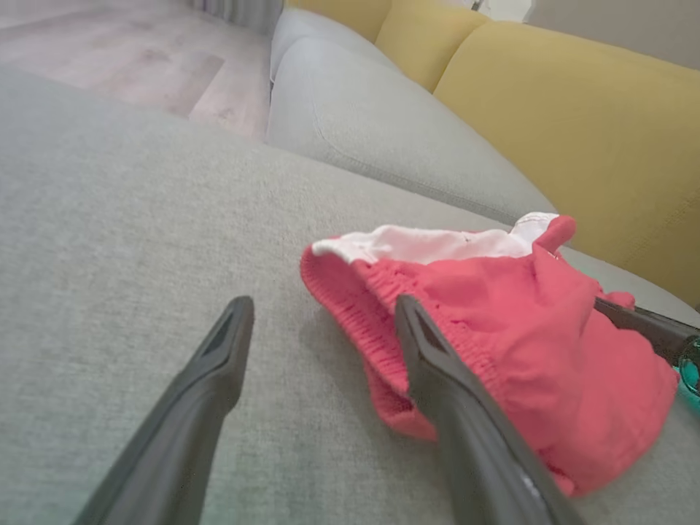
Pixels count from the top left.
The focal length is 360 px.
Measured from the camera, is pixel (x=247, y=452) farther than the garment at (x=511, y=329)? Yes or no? no
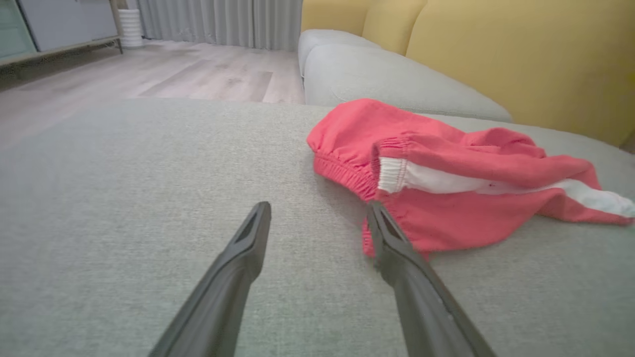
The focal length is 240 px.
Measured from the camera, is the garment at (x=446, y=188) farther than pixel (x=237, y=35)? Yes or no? no
